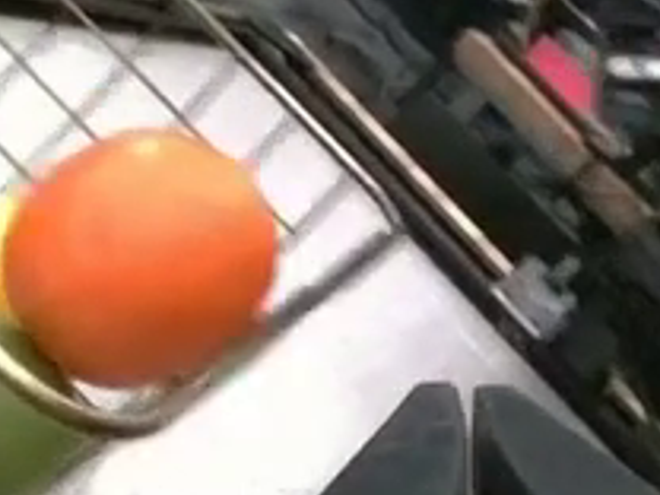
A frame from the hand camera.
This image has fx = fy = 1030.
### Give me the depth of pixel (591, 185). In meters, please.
2.04 m.

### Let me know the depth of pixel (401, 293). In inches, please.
27 in.

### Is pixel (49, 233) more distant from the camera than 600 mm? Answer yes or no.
No.

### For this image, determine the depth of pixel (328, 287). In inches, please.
12 in.

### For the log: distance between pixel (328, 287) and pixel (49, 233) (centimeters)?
8 cm.

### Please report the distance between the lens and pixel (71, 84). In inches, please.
22 in.

